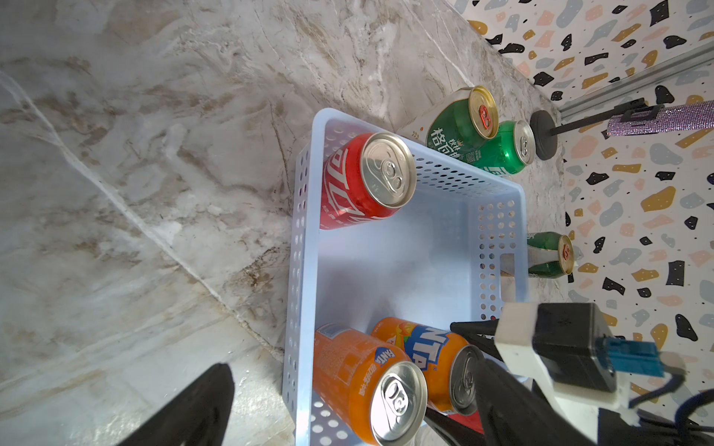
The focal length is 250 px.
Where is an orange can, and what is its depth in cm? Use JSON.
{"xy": [368, 380], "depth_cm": 17.4}
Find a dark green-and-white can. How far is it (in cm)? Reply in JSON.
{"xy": [551, 259], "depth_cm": 34.7}
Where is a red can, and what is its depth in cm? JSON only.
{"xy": [370, 169], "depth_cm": 18.0}
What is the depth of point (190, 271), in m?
0.212
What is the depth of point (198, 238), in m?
0.217
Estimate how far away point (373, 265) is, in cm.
31.1
